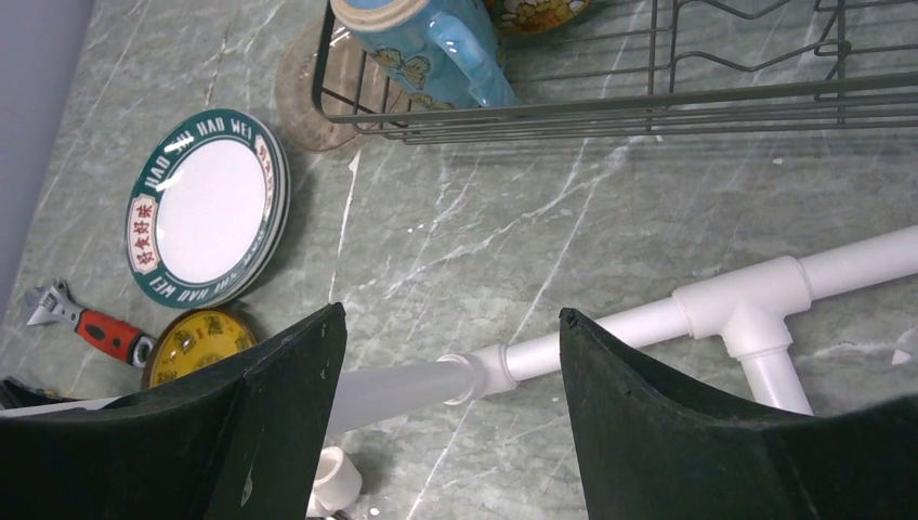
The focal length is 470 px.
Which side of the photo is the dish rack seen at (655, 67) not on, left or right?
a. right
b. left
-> b
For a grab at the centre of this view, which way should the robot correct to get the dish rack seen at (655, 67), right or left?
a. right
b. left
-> a
